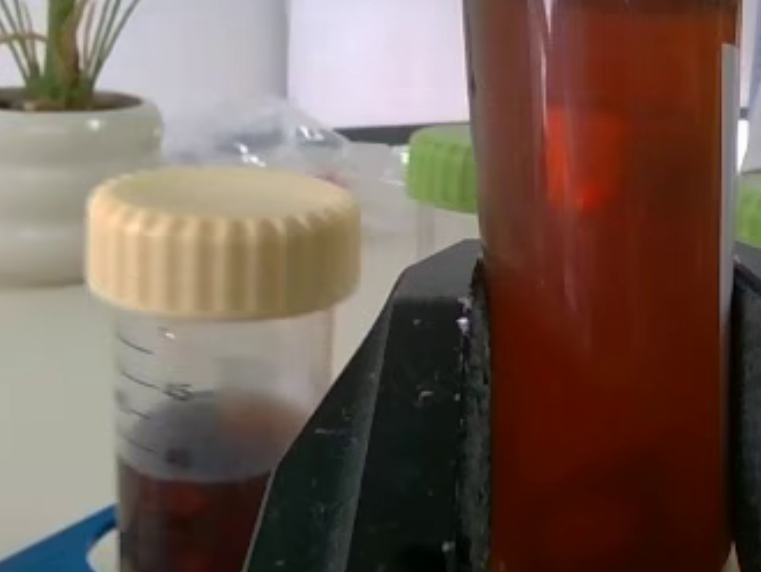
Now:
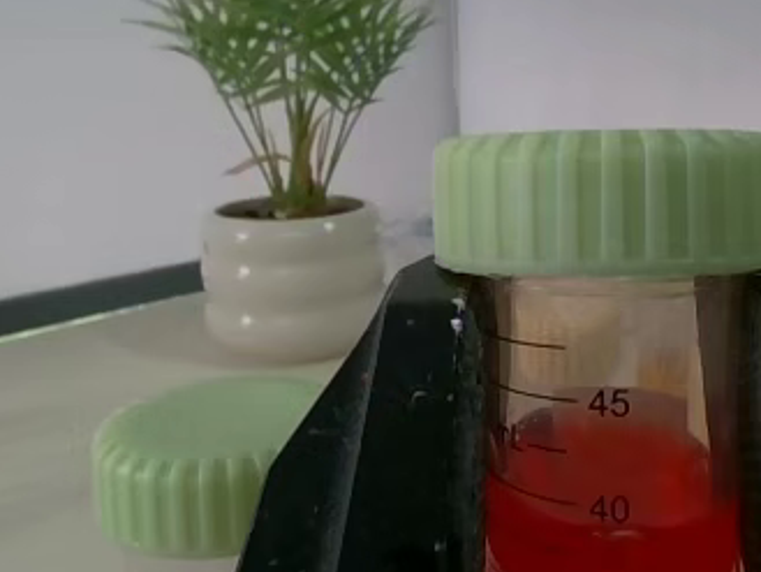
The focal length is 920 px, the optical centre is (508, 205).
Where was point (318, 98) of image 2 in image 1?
out of view
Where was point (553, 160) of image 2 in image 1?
moved
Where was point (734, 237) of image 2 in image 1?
moved
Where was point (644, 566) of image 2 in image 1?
moved
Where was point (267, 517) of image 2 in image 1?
on the gripper
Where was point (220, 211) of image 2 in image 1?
out of view
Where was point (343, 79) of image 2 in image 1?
out of view
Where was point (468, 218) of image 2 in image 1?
moved
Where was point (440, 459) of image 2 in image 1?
on the gripper
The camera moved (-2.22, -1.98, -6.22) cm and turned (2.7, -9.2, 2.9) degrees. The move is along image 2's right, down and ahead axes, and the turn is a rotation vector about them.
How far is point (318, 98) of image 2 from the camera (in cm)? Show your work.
Same point in image 1: out of view, so can't triangulate
Depth: about 50.2 cm
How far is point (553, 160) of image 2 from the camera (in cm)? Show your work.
Same point in image 1: it moved, so can't triangulate
Depth: about 7.4 cm
